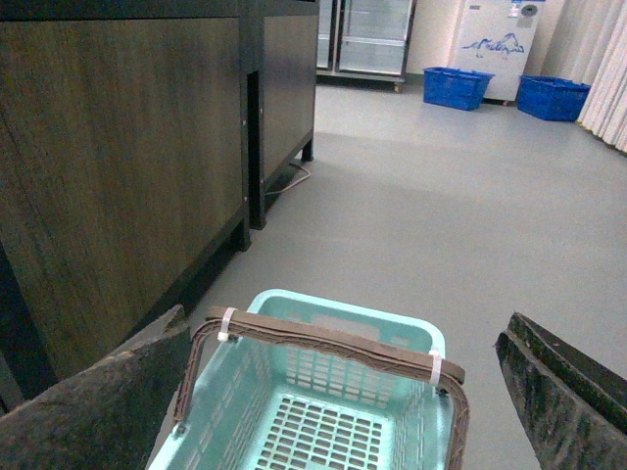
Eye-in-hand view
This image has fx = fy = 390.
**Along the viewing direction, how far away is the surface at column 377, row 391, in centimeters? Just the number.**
62.8

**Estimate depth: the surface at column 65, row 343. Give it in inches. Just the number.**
17.9

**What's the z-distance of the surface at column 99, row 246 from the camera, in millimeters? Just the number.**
494

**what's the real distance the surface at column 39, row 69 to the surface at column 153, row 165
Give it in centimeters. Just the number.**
21.8

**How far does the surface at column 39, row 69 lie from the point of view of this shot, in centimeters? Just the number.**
37.6

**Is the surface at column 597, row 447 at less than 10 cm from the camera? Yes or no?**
yes

